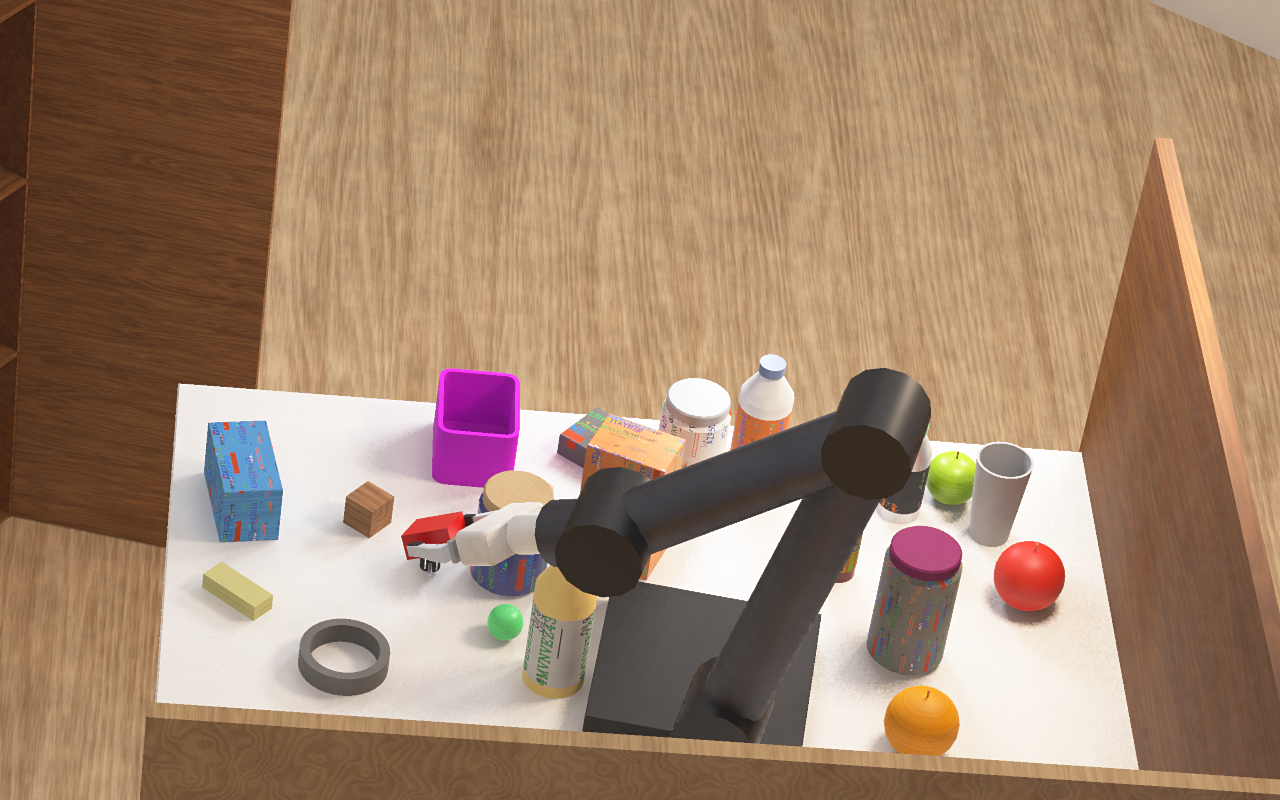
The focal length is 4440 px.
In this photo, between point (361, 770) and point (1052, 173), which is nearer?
point (361, 770)

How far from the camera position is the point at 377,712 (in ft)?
15.461

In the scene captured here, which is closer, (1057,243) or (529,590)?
(529,590)

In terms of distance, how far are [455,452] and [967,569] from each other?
23.37 inches

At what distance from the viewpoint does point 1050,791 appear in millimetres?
4018

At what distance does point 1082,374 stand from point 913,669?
182.3 cm

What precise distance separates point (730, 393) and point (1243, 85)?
50.80 inches

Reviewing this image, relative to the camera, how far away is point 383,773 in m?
3.974

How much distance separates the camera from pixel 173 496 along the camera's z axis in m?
4.947

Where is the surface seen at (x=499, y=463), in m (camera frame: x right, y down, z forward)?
(-0.158, 0.072, 5.006)

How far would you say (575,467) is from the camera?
16.658ft

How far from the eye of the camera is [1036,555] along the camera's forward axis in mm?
4942

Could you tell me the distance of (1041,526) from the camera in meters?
5.101

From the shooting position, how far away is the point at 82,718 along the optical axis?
575.6cm

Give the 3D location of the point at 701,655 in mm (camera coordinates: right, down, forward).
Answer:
(66, 276, 4797)

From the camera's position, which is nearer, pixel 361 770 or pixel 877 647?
pixel 361 770

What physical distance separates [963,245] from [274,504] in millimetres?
2181
